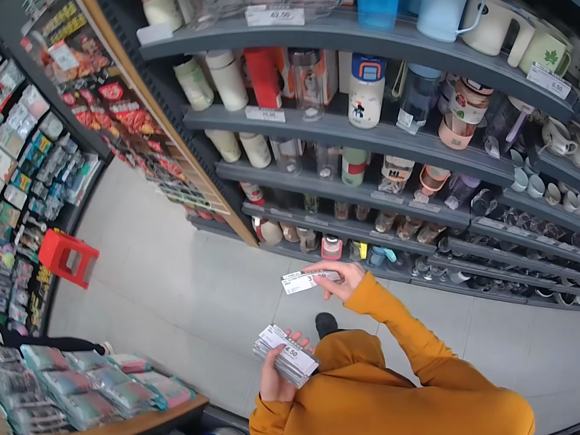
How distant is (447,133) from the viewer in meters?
0.483

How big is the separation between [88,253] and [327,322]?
1985mm

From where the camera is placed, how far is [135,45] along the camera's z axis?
0.410 meters

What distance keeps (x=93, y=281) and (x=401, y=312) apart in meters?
2.302

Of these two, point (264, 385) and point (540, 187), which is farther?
point (540, 187)

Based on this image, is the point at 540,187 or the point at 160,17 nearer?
the point at 160,17

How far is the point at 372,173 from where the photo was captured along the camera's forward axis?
80.4cm

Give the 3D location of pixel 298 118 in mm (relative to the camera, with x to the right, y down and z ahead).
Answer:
(20, -238, 607)

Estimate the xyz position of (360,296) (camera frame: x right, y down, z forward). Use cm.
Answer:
(10.9, 12.3, 38.8)

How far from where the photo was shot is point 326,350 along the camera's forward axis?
22.64 inches

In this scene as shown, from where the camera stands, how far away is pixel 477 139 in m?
0.538

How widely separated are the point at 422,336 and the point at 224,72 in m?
0.678

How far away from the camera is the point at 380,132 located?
564mm

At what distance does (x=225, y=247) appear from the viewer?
5.566 ft

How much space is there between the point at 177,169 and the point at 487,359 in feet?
6.140

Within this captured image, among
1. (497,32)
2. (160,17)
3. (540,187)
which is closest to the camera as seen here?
(497,32)

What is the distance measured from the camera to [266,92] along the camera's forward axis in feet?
1.814

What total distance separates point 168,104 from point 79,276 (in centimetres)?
203.6

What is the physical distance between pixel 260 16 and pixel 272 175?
595mm

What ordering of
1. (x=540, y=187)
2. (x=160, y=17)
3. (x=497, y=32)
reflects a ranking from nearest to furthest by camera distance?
(x=497, y=32) → (x=160, y=17) → (x=540, y=187)

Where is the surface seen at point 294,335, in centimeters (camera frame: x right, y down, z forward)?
(0.8, 21.7, 44.9)

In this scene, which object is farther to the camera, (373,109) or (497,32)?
(373,109)

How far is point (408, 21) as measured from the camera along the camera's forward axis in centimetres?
34.6
